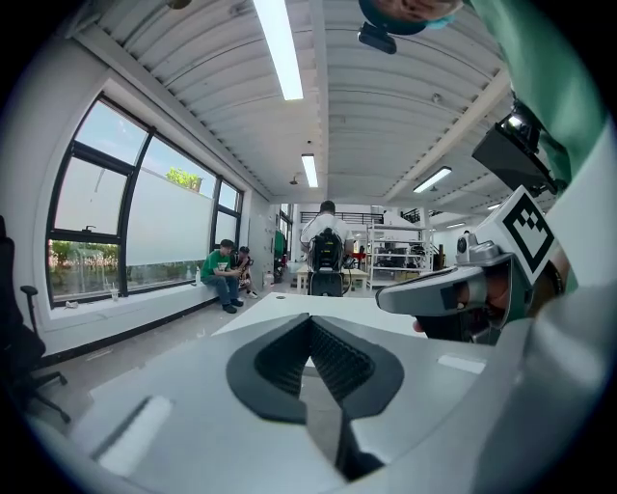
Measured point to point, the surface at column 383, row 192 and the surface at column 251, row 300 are 4.55 m apart.
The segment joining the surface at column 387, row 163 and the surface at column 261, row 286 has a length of 3.91 m.
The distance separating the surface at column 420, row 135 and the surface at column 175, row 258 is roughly 4.31 m.
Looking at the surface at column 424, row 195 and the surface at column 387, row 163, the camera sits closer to the surface at column 387, row 163.
